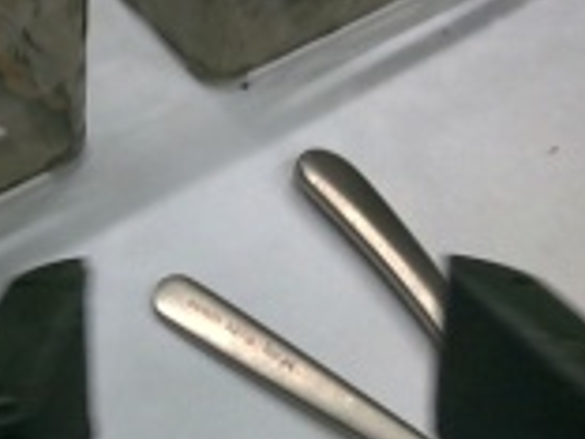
Measured from the camera, the surface at 369,305 is 206 millimetres away.
Measured from the camera, the closer of the surface at 354,260 and the surface at 406,31 is the surface at 354,260.
The depth of the surface at 365,88 exceeds that of the surface at 46,189 by 43 millimetres.
The camera sees the surface at 553,268 at a depth of 224 millimetres.
Measured from the camera, the surface at 425,407 is 193 millimetres away.
